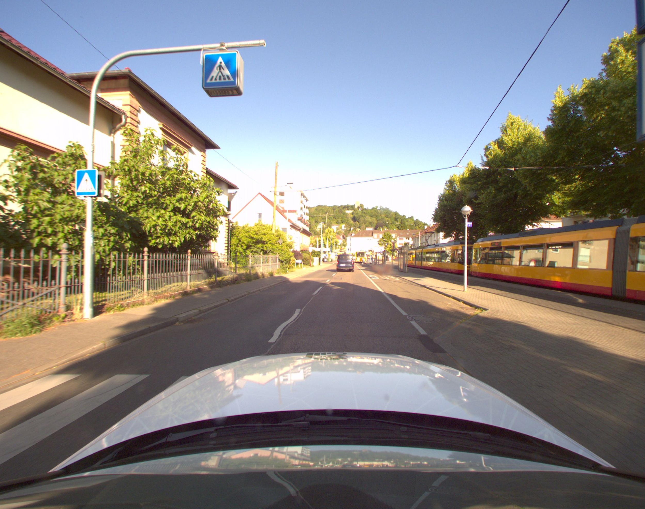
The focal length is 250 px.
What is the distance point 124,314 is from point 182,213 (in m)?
4.99

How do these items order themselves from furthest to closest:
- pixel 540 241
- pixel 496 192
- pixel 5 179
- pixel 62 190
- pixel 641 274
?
1. pixel 496 192
2. pixel 540 241
3. pixel 641 274
4. pixel 62 190
5. pixel 5 179

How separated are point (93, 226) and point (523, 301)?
48.8 feet

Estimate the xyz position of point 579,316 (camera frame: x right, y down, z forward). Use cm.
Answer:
(737, 177, 718)

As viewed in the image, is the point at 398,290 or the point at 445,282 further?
the point at 445,282

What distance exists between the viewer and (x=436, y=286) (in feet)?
44.3

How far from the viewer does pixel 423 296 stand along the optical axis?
1027 cm

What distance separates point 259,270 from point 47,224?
11515 millimetres

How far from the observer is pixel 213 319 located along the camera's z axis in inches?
269

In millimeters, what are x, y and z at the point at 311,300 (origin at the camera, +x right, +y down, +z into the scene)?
(-416, 1673, 9273)

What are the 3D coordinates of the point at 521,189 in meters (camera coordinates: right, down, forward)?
(17.06, -5.54, 21.54)

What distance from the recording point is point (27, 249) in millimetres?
5963

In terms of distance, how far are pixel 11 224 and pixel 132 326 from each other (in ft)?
14.4

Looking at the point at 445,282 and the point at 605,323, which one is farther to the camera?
the point at 445,282

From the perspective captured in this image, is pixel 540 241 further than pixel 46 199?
Yes

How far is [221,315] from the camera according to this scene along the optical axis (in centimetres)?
728

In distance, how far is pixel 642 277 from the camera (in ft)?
28.7

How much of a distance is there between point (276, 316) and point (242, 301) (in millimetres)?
3124

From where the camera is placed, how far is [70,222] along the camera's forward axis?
6.34m

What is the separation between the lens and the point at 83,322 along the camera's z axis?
18.5 ft

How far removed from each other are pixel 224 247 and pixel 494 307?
60.7 ft

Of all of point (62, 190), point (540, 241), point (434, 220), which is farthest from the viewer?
point (434, 220)

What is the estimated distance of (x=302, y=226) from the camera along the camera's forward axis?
187 ft
